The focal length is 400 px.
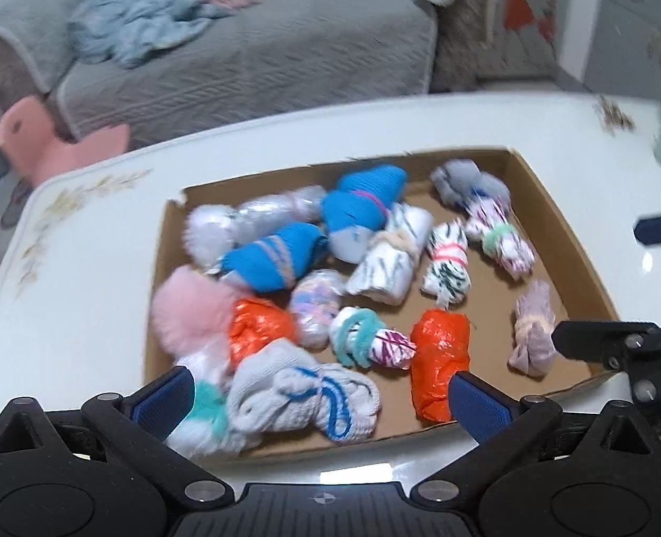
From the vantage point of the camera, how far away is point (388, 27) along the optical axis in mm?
971

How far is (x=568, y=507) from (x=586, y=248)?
1.137ft

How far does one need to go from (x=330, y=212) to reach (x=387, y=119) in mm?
213

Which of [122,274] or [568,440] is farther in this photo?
[122,274]

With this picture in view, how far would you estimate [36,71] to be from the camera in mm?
810

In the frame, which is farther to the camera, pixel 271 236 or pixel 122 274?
pixel 122 274

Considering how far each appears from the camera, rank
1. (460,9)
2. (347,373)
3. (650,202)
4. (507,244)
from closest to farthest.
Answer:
1. (347,373)
2. (507,244)
3. (650,202)
4. (460,9)

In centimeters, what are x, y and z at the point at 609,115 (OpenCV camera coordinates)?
(42.5, -23.8, 45.9)

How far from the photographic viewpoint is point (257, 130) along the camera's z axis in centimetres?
46.0

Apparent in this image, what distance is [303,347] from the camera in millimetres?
273

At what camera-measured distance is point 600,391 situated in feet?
0.779

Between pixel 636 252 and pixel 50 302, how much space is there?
597 millimetres

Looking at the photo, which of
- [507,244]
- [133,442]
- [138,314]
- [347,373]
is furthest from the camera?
[138,314]

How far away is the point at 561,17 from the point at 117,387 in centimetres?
181.0

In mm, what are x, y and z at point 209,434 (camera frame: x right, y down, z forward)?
(-69, 94, 204)

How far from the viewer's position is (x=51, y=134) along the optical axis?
900mm

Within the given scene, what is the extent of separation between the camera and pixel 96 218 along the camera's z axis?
15.54 inches

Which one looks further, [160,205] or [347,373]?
[160,205]

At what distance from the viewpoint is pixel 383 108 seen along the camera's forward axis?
0.470 meters

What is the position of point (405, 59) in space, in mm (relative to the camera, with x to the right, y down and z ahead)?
(225, -630, 1057)

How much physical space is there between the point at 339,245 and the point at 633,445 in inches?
9.63

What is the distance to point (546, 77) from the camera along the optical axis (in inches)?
54.61

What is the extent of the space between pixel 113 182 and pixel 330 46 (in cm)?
80.7
